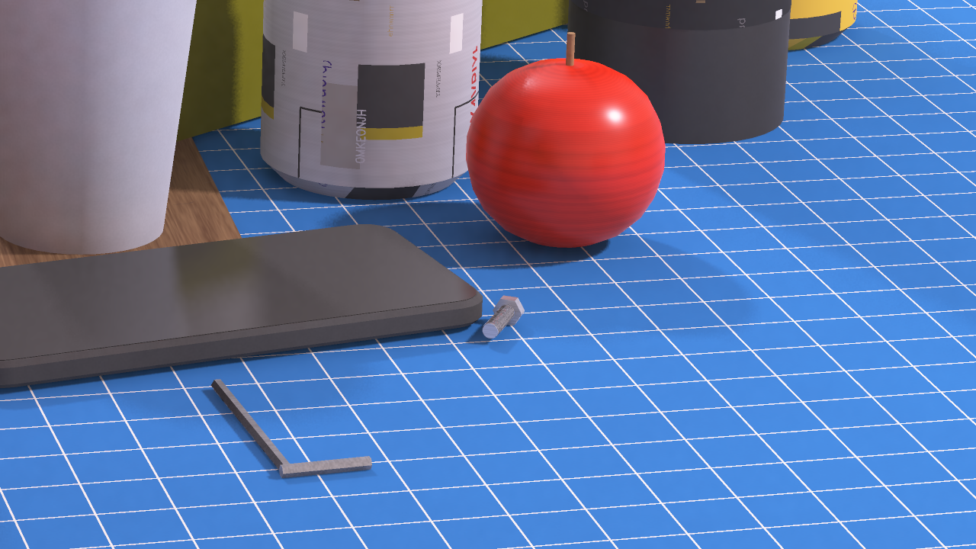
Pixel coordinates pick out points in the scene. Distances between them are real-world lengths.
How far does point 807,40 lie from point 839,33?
17 millimetres

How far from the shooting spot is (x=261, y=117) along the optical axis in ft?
4.44

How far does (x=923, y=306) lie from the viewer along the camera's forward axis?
1263 mm

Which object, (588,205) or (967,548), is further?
(588,205)

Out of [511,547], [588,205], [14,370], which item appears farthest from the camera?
[588,205]

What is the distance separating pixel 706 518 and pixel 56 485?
0.17 m

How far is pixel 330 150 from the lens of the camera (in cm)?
132.8

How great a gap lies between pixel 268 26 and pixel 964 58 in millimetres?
304

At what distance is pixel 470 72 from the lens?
1.34m

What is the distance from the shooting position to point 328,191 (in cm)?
133.7

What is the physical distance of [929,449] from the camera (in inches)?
45.35

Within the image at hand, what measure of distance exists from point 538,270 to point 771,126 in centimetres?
17.2

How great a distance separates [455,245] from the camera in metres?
1.30

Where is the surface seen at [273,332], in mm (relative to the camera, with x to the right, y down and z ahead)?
(-61, 17, 1195)

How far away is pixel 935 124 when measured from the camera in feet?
4.72

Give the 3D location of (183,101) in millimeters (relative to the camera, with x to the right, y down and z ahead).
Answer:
(-101, -57, 1380)

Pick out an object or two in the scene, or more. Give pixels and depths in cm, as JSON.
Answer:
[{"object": "hex key", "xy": [276, 454], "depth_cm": 112.1}]

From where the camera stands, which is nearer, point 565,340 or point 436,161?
point 565,340
